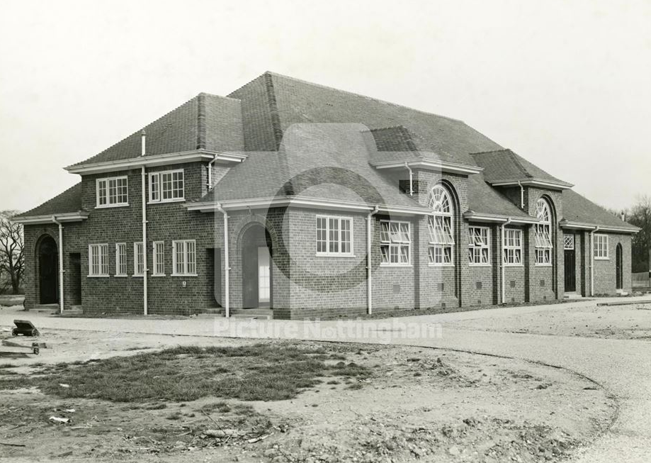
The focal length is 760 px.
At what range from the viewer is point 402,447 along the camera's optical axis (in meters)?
7.75

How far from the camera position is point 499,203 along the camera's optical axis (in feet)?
113

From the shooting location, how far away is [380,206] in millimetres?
25637

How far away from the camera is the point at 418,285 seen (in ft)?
93.4

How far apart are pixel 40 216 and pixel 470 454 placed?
2648 cm

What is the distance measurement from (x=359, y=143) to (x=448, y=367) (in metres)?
18.0

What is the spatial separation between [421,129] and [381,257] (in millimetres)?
11308

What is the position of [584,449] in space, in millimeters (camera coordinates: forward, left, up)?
(7981, -2736, -2295)

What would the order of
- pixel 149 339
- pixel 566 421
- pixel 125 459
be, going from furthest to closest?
pixel 149 339, pixel 566 421, pixel 125 459

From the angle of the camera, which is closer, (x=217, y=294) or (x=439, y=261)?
(x=217, y=294)

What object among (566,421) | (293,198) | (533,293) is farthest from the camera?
(533,293)

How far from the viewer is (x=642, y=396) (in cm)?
1028

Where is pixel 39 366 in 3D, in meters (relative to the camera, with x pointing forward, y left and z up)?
(13.44, 5.07, -2.39)

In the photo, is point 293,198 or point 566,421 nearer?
point 566,421

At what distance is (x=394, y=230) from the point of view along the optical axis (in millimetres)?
27367

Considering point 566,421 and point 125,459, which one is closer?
point 125,459

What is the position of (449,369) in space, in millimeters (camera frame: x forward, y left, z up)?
(12253, -2007, -2236)

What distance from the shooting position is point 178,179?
87.0ft

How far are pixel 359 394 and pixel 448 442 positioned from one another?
256 cm

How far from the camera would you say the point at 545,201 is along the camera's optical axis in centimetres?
3719

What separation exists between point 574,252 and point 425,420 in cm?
3315

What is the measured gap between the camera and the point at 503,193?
36.2m

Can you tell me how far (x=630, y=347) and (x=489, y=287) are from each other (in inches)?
718
